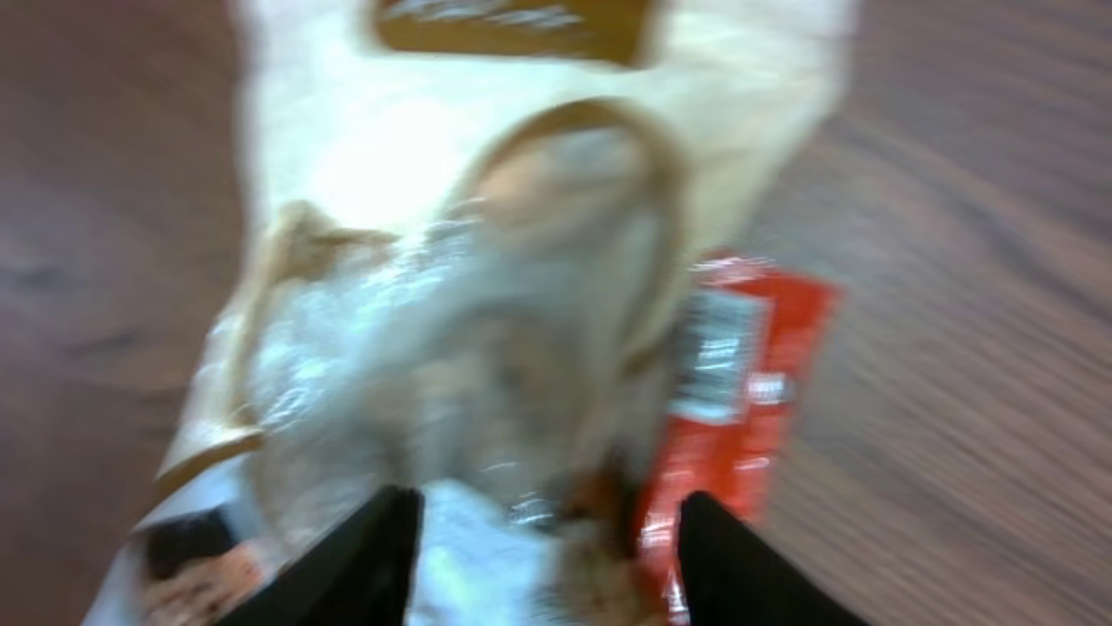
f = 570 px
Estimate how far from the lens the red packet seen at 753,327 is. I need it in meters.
0.142 metres
